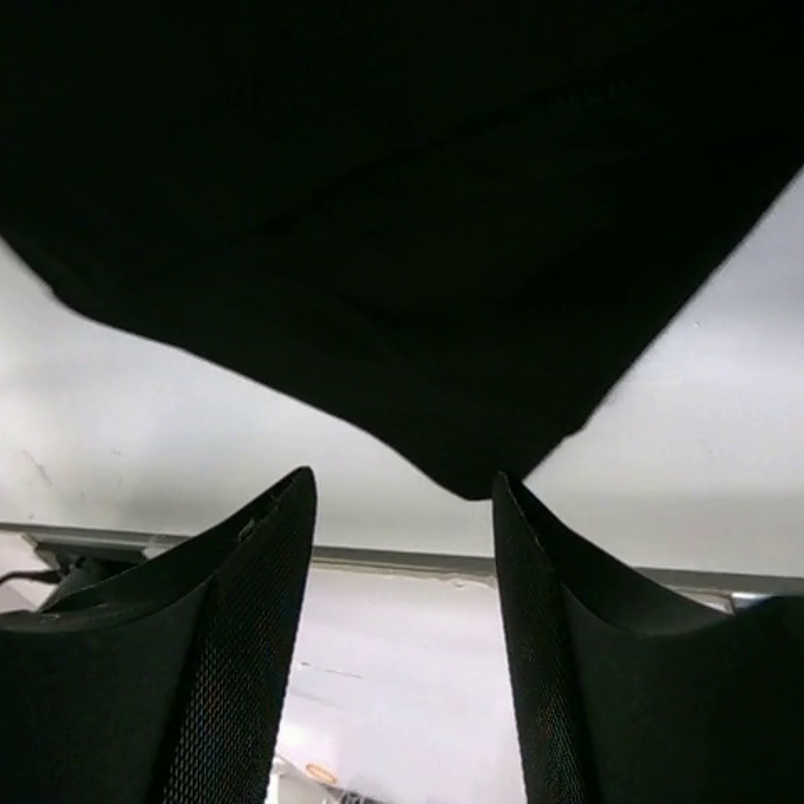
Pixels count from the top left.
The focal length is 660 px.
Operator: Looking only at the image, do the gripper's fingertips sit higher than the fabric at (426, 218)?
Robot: no
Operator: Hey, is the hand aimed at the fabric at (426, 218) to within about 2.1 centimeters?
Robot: yes
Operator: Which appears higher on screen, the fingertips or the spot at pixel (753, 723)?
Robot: the fingertips
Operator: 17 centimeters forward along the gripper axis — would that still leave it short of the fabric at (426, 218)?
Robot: no
